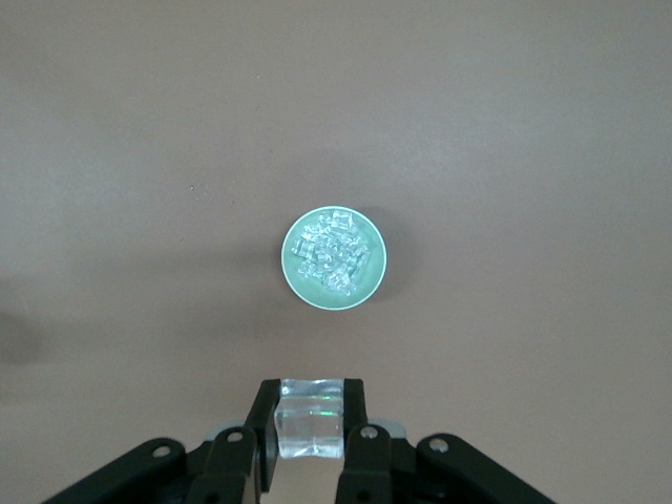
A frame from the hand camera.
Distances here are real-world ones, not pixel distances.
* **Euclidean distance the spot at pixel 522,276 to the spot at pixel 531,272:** 0.014 m
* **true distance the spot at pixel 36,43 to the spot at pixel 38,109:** 0.088 m
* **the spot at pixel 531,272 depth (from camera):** 0.556 m
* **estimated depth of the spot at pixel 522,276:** 0.558 m
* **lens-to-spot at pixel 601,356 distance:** 0.568 m
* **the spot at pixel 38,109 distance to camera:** 0.571 m
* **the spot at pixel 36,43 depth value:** 0.557 m
